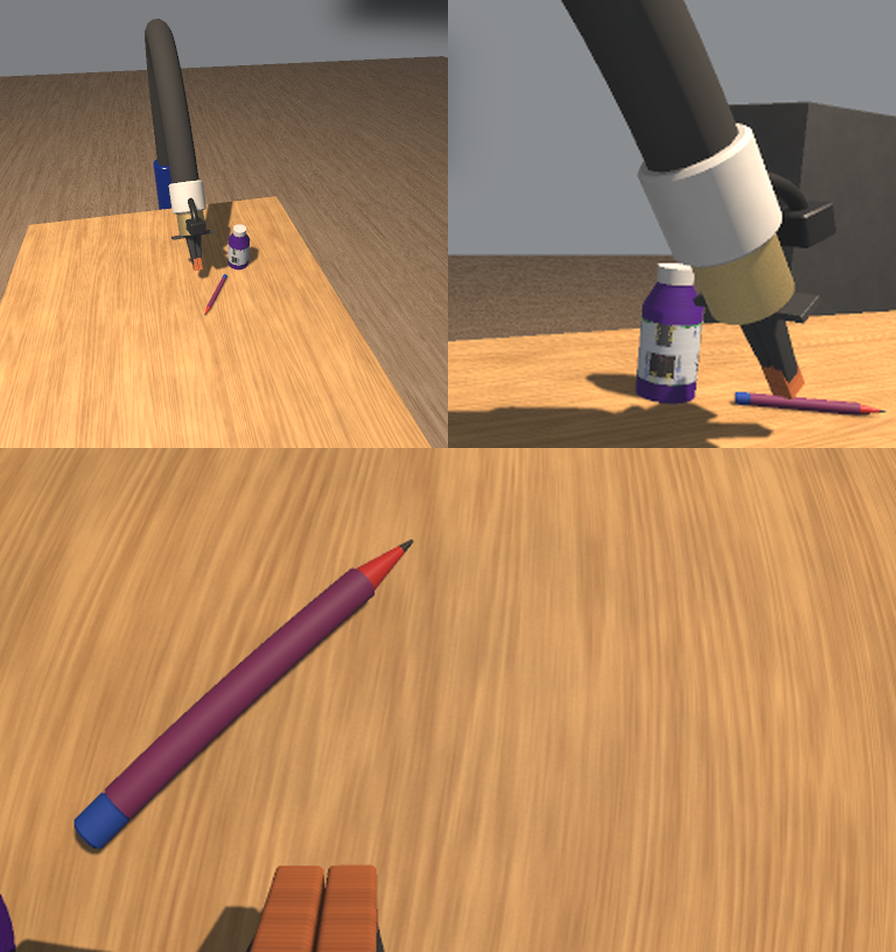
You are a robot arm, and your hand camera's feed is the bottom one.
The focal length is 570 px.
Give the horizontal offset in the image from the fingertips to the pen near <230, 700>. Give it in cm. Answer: left 2.7 cm
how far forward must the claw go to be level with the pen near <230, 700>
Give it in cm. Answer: 4.5 cm
